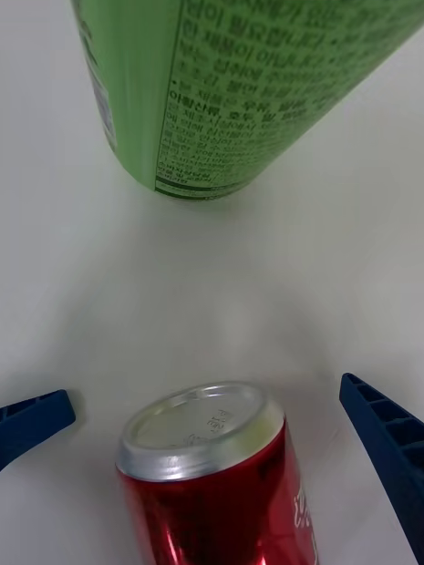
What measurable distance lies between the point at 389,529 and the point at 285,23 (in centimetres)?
18.8

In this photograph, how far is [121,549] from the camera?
13.1cm

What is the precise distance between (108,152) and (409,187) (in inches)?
4.93

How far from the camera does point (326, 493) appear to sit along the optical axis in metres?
0.15

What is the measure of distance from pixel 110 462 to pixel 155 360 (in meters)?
0.04

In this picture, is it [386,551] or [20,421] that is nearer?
[20,421]

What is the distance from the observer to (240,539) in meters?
0.09

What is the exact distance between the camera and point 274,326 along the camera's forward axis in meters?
0.14

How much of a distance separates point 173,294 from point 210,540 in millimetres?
77

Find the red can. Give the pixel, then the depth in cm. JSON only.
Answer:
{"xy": [212, 492], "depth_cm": 8.4}

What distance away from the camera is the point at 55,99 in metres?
0.13

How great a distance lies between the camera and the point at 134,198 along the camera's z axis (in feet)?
0.43

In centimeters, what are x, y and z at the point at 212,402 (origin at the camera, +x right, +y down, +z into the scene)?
(0.0, 4.3, 12.8)

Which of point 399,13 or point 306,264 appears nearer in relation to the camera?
point 399,13

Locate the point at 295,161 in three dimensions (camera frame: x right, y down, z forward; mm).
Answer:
(34, -48, 143)

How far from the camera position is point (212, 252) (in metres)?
0.14

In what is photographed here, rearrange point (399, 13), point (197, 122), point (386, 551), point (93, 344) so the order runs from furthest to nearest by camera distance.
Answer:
point (386, 551) → point (93, 344) → point (197, 122) → point (399, 13)

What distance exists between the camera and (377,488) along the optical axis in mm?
151
